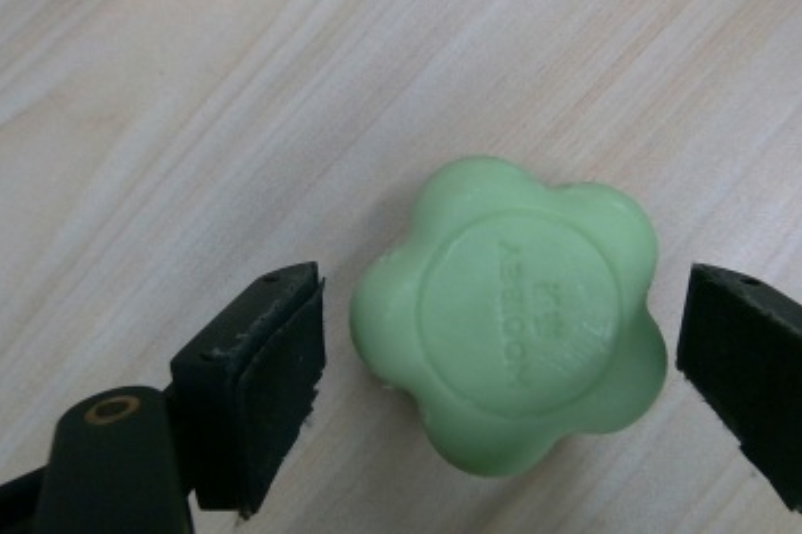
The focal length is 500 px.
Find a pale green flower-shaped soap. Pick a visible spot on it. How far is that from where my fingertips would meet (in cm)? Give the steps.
Where the fingertips would meet: at (501, 294), depth ≈ 11.4 cm
Pale green flower-shaped soap: at (503, 326), depth ≈ 9.1 cm
Ahead = object depth − fingertip depth = 9.1 − 11.4 = -2.3 cm
Right of the fingertips ≈ -0.1 cm
Down from the fingertips ≈ 0.4 cm
Straight-line distance = √(ahead² + right² + down²) = √((-2.3)² + (-0.1)² + 0.4²) = 2.3 cm
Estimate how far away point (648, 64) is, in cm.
13.2
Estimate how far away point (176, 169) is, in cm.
12.8
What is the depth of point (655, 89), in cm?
13.2
